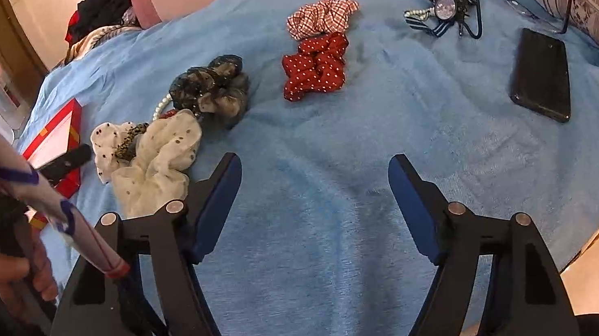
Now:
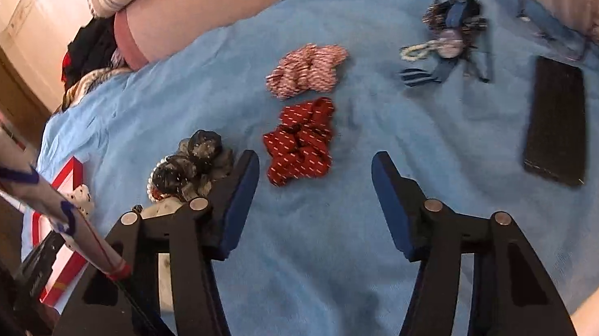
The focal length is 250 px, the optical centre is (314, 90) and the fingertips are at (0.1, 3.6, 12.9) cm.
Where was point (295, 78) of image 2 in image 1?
[314, 20]
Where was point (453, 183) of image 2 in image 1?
[453, 100]
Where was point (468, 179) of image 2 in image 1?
[466, 99]
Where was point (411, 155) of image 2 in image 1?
[415, 80]
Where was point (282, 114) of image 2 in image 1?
[301, 44]
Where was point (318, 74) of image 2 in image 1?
[334, 17]
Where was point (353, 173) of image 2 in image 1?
[363, 92]
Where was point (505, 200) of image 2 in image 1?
[499, 118]
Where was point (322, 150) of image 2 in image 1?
[338, 68]
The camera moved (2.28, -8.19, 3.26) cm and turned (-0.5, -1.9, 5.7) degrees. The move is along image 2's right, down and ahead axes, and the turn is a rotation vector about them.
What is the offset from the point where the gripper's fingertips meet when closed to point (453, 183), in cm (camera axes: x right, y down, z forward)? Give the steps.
In image 1: (453, 100)
Lens distortion: too large to triangulate
Depth ≈ 17.1 cm
Right of the camera ≈ 11.3 cm
Down from the camera ≈ 7.6 cm
Offset = (right, down, depth) - fingertips = (11.3, 7.6, 17.1) - (0.1, 3.6, 12.9) = (11.2, 4.0, 4.2) cm
Between the fingers? no
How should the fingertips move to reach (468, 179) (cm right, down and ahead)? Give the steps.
In image 1: (466, 99)
Lens distortion: too large to triangulate
Depth ≈ 16.6 cm
Right of the camera ≈ 12.5 cm
Down from the camera ≈ 7.2 cm
Offset = (right, down, depth) - fingertips = (12.5, 7.2, 16.6) - (0.1, 3.6, 12.9) = (12.4, 3.6, 3.7) cm
Between the fingers? no
